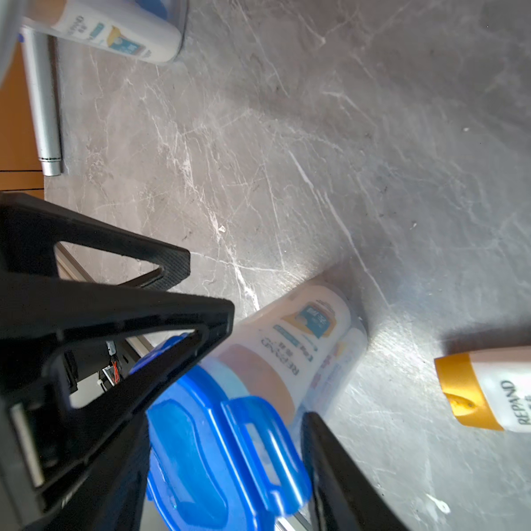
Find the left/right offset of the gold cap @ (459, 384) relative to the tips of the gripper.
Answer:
Estimate: 12.8cm to the right.
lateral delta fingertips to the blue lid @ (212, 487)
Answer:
I'd say 0.6cm to the left.
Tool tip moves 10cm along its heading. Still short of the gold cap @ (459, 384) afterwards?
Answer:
nope
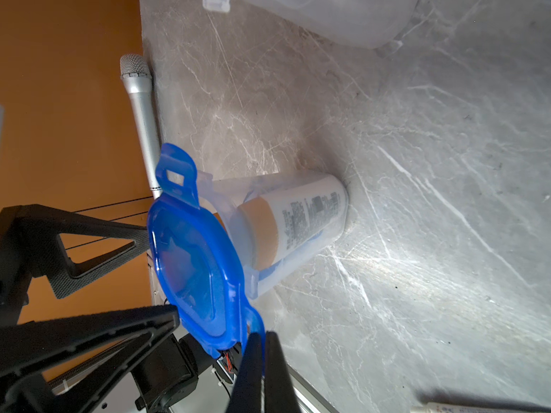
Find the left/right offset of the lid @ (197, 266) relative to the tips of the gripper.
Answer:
Estimate: 3.5cm to the left.
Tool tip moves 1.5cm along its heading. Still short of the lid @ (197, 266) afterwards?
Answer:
yep
